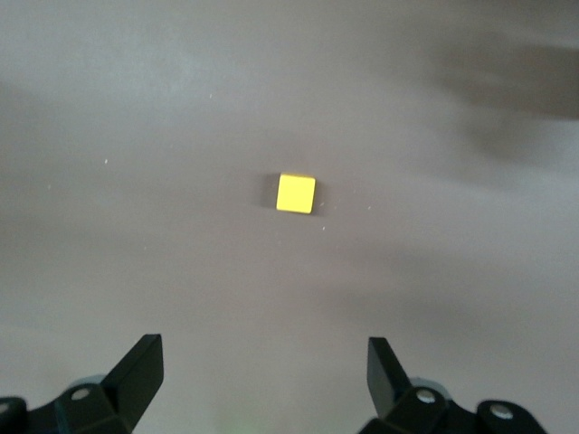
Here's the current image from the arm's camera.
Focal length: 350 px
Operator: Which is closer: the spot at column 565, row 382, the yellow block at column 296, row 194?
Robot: yellow block at column 296, row 194
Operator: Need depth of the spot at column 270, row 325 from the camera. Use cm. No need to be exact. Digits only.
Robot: 59
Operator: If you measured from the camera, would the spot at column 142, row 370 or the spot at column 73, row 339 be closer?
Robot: spot at column 142, row 370
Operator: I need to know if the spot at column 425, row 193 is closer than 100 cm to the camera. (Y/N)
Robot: Y
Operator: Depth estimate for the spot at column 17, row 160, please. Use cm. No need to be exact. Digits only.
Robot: 54
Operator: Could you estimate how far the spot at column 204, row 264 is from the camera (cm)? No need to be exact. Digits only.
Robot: 57
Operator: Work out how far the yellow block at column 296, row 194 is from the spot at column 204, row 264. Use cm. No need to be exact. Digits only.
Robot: 20
